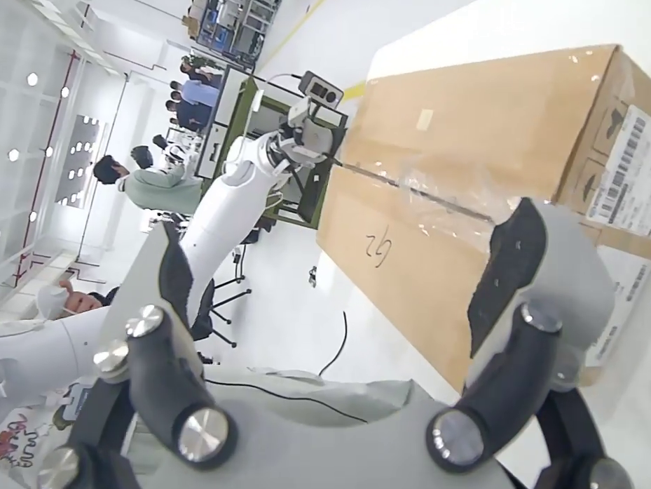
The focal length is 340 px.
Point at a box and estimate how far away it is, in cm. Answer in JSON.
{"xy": [438, 150], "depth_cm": 30.8}
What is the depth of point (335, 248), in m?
0.453
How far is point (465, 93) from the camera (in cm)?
29.1
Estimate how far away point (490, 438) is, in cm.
5.8
